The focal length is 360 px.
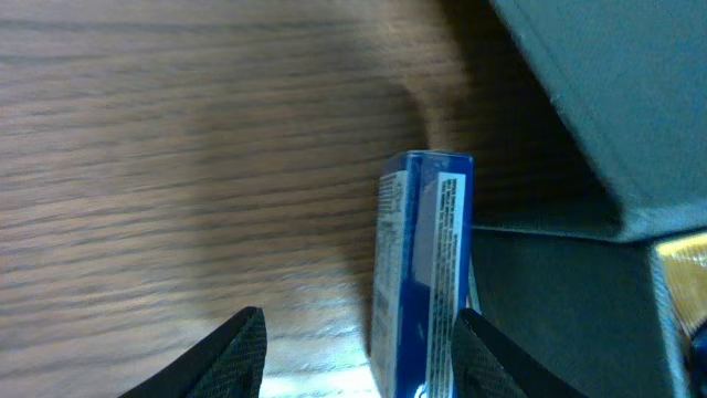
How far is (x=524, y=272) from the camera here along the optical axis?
103 mm

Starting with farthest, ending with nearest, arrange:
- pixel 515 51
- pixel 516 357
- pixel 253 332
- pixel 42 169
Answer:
pixel 515 51 → pixel 42 169 → pixel 253 332 → pixel 516 357

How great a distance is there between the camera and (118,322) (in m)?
0.13

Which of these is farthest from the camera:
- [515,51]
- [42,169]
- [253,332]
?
[515,51]

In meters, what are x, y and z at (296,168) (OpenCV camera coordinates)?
(-0.022, -0.012, 0.135)

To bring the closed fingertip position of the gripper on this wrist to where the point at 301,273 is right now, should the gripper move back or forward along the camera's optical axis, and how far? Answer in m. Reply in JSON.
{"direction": "forward", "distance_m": 0.039}

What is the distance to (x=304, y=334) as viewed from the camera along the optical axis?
5.25 inches

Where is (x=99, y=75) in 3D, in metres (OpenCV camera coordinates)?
(-0.092, -0.045, 0.127)

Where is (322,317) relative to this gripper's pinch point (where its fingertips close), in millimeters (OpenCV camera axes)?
(-12, 11, 39)

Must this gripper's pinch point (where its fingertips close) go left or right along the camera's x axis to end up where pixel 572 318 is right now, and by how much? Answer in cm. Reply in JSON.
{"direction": "right", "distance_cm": 5.4}

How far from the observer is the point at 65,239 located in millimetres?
125

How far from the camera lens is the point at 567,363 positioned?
3.60 inches

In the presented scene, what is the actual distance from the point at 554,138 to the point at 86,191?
0.589 ft

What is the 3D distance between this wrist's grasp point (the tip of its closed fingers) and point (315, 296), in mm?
42

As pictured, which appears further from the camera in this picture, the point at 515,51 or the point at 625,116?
the point at 515,51

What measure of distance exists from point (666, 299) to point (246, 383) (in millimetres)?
87

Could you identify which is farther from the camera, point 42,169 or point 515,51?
point 515,51

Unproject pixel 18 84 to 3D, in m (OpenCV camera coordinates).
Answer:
(-0.118, -0.040, 0.124)

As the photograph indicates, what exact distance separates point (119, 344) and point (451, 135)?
0.14 metres

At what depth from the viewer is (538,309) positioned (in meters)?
0.10

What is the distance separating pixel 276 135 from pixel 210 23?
48mm

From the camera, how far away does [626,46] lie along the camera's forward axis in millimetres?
79

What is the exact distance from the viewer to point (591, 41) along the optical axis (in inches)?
3.15

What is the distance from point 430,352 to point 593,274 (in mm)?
45

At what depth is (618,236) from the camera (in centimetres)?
6.5

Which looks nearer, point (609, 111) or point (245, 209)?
point (609, 111)

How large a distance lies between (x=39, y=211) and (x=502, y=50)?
0.18 metres
